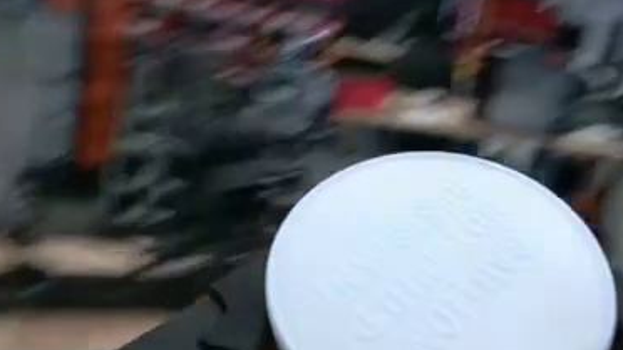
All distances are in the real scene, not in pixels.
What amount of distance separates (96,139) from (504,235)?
242.1 cm

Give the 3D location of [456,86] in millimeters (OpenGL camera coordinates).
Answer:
(708, 432, -2579)

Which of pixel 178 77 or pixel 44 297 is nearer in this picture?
pixel 44 297

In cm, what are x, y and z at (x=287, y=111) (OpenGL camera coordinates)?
(-9.1, 25.5, -217.4)

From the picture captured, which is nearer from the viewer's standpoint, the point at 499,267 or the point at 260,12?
the point at 499,267

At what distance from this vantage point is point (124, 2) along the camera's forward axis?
83.60 inches

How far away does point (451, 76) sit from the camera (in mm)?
2578

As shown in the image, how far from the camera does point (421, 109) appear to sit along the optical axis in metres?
2.350

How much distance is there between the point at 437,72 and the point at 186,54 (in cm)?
118.4

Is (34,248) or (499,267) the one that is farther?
(34,248)

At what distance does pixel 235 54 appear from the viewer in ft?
6.980

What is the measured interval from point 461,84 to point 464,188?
2.615 m

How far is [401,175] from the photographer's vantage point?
0.270 ft

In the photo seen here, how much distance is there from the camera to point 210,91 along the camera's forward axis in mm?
2183

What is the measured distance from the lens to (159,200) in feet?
7.553

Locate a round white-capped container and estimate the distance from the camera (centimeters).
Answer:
(441, 293), 7.0 centimeters

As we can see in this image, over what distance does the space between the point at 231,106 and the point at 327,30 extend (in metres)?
0.485

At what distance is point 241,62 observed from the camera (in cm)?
213.4
